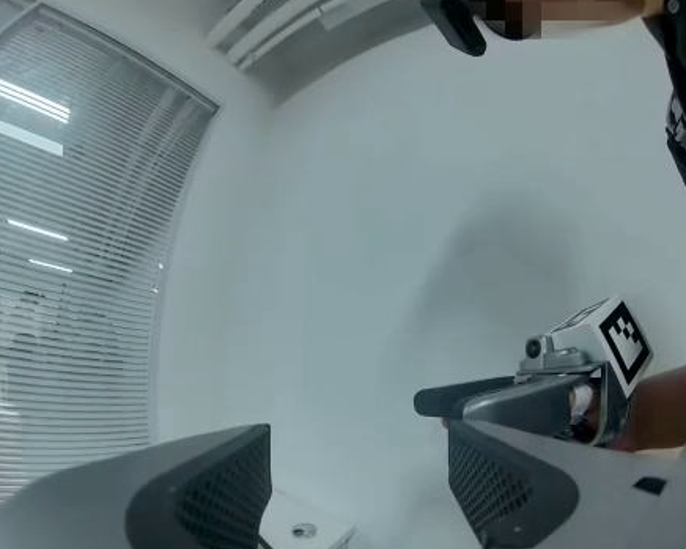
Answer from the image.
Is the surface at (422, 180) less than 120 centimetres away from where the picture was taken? Yes.
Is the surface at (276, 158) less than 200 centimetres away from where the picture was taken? Yes.
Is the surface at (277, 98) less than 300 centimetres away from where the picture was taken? Yes.
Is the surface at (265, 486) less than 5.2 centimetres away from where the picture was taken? No.
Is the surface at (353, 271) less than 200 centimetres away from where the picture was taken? Yes.
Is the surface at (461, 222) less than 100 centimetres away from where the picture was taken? Yes.
